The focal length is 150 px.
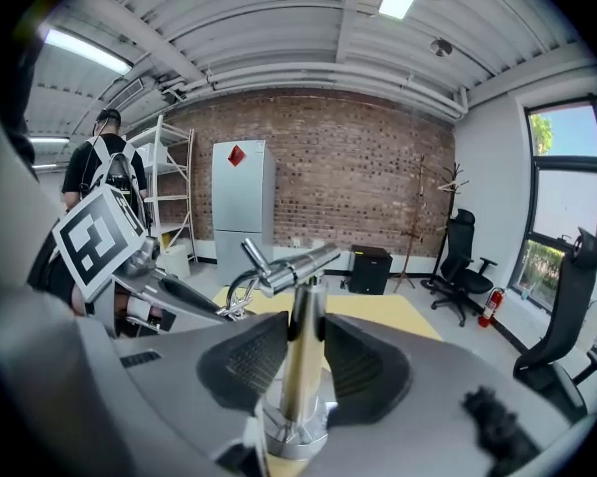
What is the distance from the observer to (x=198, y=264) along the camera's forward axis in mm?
2129

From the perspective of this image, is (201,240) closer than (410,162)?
No

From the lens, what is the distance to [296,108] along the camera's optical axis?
5.221ft

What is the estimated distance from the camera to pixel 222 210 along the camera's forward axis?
1.387 metres

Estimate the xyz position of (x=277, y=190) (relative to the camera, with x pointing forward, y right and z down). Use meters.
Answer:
(1.891, -0.274, -0.620)

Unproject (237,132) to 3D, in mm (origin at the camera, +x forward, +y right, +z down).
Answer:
(1731, -841, -1428)

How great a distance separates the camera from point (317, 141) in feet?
5.529

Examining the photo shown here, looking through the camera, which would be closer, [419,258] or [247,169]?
[247,169]

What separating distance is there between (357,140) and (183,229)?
286.7 centimetres

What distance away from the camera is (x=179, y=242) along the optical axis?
2.148m

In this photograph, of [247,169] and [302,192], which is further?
[302,192]

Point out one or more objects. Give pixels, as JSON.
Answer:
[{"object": "chrome faucet", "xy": [304, 302]}]

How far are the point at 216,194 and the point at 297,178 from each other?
0.977 m

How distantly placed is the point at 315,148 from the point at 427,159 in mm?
1607

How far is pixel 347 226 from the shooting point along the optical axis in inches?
75.66

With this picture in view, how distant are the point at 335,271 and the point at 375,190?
1.240 m

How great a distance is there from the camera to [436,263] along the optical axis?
1645 mm

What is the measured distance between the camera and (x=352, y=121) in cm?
156.6
